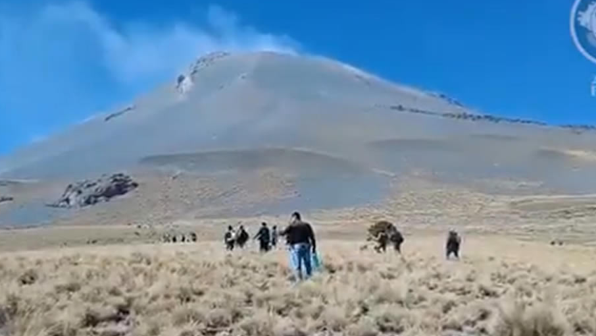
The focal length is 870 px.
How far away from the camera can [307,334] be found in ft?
31.4

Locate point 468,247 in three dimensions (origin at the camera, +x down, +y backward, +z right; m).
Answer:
(4.01, -44.18, 8.59)

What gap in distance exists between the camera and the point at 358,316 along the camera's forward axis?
35.3 ft

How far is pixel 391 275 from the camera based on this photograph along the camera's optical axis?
59.4 feet

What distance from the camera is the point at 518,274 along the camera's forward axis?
19277 mm

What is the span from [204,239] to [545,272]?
147ft

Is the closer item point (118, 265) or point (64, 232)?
point (118, 265)

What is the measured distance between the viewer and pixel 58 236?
74891 millimetres

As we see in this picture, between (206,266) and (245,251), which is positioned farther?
(245,251)

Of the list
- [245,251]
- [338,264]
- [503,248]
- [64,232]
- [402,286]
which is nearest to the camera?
[402,286]

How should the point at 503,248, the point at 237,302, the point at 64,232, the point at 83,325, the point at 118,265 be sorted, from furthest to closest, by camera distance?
1. the point at 64,232
2. the point at 503,248
3. the point at 118,265
4. the point at 237,302
5. the point at 83,325

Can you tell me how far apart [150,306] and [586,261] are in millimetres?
26253

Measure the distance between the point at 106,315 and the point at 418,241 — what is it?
43.0 m

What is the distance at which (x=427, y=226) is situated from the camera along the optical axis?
80.1 meters

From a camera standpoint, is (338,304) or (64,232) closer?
(338,304)

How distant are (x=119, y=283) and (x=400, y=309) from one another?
4.30 metres

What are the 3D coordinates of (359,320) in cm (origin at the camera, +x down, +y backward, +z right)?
(181, -1031, 73)

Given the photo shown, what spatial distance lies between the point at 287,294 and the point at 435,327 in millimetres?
2842

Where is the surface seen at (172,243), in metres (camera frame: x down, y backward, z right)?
(4.32, -49.50, -7.23)

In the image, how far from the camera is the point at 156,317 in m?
9.67

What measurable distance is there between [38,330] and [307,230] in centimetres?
837

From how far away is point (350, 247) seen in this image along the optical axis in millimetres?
38346

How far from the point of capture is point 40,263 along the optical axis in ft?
57.2
